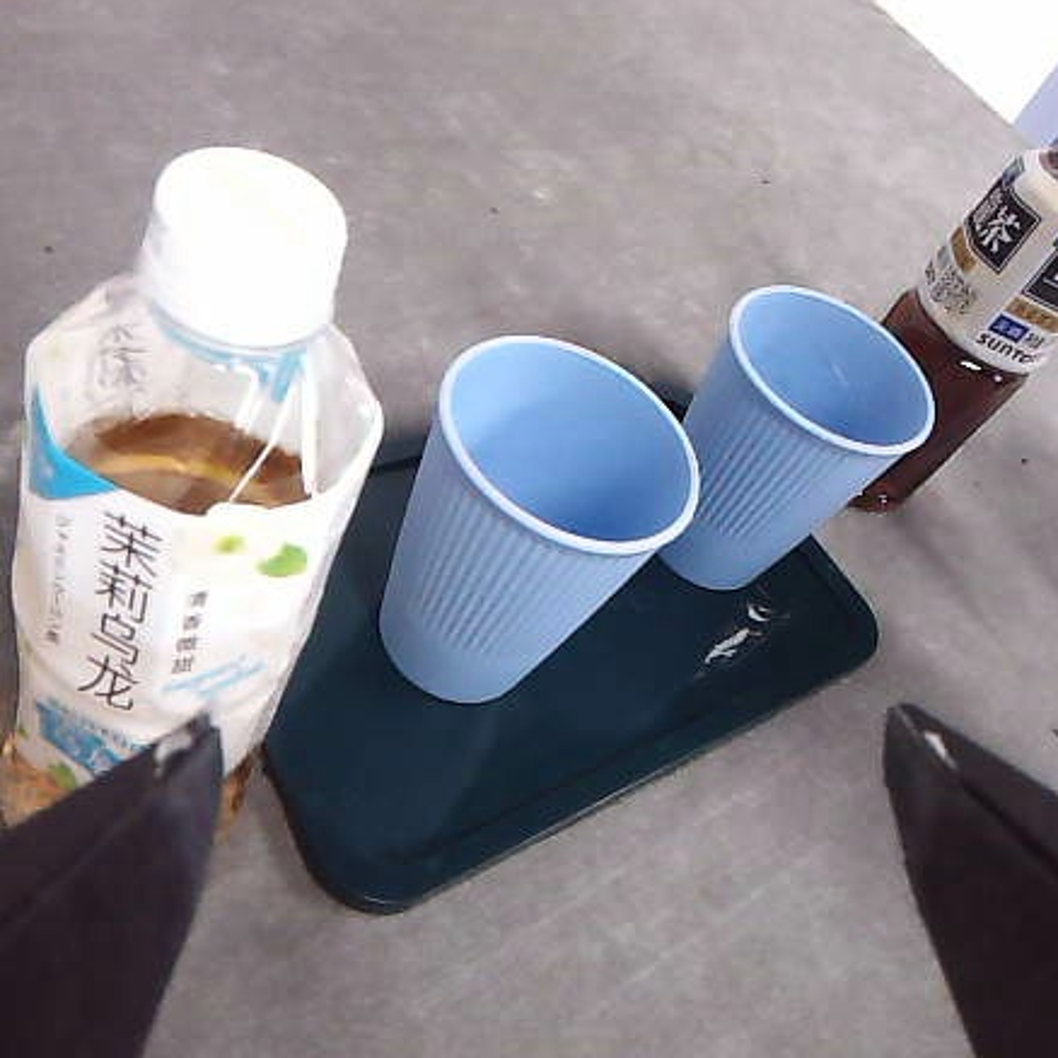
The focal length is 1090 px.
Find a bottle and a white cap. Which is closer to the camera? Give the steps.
Bottle: pixel (1056, 230), depth ≈ 41.7 cm
White cap: pixel (245, 230), depth ≈ 17.4 cm
Comparison: 17.4 < 41.7
Closer: white cap
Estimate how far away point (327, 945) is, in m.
0.314
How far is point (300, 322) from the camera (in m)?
0.184
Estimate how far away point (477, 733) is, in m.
0.371
